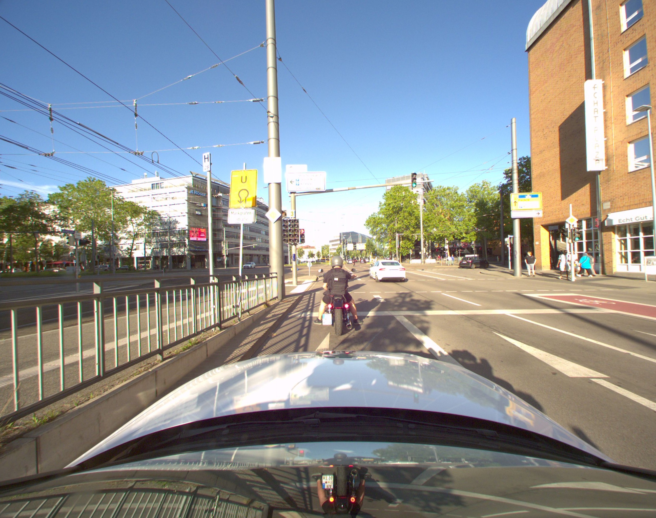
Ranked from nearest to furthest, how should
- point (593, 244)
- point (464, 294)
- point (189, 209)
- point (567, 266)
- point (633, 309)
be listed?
point (633, 309)
point (464, 294)
point (567, 266)
point (593, 244)
point (189, 209)

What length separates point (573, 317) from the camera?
6.11m

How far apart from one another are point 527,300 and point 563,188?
53.8ft

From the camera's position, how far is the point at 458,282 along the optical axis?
49.6 feet

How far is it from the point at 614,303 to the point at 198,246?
73.3 m

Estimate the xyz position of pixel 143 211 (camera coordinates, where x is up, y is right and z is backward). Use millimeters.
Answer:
(10026, -41434, -53791)

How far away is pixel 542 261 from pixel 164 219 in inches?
3113

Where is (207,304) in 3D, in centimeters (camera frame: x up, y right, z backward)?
(-75, -201, -395)

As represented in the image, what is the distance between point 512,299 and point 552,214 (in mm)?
16689

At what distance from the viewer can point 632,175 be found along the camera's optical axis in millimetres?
14278

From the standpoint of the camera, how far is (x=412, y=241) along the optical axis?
73006mm

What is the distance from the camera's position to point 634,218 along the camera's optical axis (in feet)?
45.8

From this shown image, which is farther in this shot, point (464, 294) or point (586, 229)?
point (586, 229)

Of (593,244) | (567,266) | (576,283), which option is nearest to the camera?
(576,283)

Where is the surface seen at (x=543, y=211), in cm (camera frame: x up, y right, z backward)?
(334, 1536, -1787)

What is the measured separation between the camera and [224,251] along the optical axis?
234 ft

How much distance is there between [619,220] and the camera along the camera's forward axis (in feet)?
48.3

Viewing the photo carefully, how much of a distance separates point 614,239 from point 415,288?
1432 centimetres

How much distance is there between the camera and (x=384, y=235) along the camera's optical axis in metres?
68.5

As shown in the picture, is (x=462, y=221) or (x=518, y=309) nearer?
(x=518, y=309)

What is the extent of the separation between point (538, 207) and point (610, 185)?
3599 mm

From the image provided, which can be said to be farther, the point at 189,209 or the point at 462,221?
the point at 189,209

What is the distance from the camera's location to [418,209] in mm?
59887
